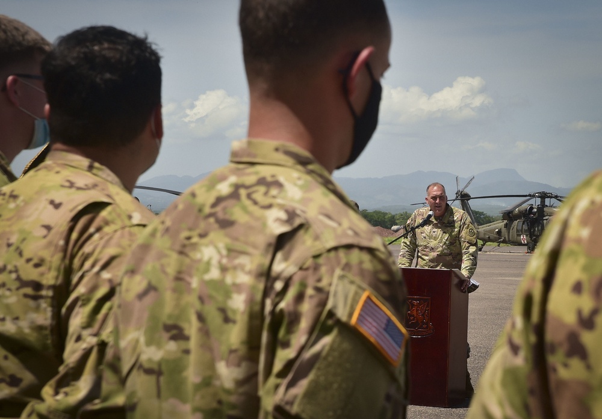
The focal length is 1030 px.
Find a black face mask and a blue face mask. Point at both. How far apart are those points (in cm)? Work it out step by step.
Black face mask: pixel (364, 119), depth ≈ 151.9 cm
Blue face mask: pixel (38, 131), depth ≈ 202.5 cm
Offset in the image plane ≈ 60.9 cm
Depth offset = 202.5 - 151.9 = 50.6 cm
Straight-line distance = √(offset in the image plane² + depth offset²) = √(60.9² + 50.6²) = 79.2 cm
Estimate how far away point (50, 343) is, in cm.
166.6
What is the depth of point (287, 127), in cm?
147.6
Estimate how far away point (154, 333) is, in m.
1.440
